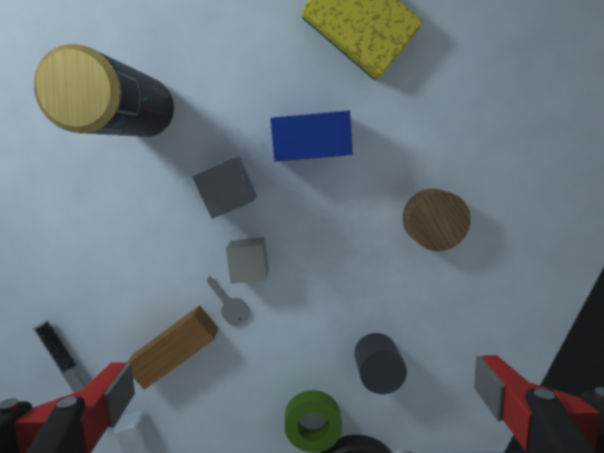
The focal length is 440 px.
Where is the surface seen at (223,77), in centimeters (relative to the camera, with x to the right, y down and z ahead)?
(-7.1, -13.4, 39.2)

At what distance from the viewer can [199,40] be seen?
0.386 meters

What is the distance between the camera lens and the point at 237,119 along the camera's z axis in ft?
1.309

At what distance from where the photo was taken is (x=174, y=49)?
1.270ft

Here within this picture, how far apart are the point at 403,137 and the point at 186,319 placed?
0.264m

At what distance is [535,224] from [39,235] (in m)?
0.476

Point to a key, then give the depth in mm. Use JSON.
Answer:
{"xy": [230, 305], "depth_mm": 428}

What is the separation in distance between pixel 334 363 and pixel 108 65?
33.4 centimetres

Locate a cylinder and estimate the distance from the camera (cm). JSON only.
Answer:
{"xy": [436, 219], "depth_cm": 39.2}

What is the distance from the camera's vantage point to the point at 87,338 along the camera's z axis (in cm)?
43.5

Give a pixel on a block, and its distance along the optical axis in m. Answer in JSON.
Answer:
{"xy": [312, 136], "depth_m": 0.357}

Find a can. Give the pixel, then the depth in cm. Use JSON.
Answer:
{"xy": [100, 95], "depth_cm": 26.5}

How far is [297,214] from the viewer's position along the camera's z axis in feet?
1.365

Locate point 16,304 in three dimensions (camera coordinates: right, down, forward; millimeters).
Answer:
(-284, 78, 427)

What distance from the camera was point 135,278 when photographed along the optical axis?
425mm

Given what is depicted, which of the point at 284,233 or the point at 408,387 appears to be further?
the point at 408,387

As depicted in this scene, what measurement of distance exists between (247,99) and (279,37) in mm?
61

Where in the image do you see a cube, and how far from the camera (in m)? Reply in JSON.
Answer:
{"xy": [247, 261], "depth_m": 0.390}

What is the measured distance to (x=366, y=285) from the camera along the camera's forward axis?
1.411ft

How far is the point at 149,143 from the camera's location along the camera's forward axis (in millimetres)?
401
